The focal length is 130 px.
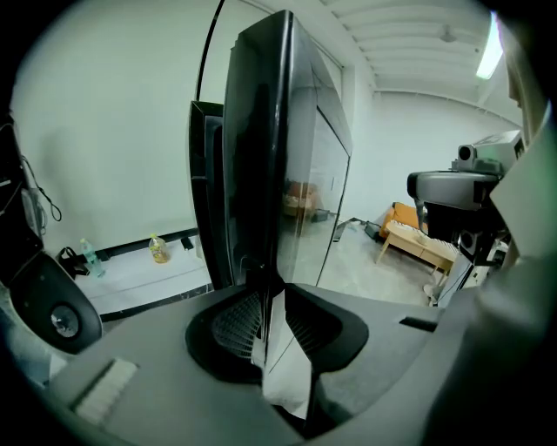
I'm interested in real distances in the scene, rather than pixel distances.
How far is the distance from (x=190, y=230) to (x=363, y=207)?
9.374ft

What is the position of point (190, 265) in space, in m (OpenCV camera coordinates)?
(-0.581, 0.301, 0.759)

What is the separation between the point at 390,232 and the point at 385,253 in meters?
0.558

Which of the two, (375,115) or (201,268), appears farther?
(375,115)

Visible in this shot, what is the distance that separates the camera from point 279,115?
0.063 metres

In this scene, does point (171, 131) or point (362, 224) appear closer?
point (171, 131)

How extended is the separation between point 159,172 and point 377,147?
3086mm

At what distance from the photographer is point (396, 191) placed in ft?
6.185

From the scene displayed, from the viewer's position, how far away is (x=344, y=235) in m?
1.997

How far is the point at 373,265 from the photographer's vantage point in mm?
1362

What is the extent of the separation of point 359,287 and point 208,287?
1.371 meters

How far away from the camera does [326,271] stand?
50.74 inches

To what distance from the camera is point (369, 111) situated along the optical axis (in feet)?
5.327

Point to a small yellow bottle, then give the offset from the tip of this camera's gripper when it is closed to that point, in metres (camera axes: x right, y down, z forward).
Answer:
[158, 249], offset (-0.722, 0.124, 0.514)

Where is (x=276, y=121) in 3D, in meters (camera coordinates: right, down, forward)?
(-0.001, -0.056, 0.064)

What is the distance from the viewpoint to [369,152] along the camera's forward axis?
6.617 ft

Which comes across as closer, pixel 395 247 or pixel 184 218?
pixel 184 218

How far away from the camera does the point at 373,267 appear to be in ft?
4.336
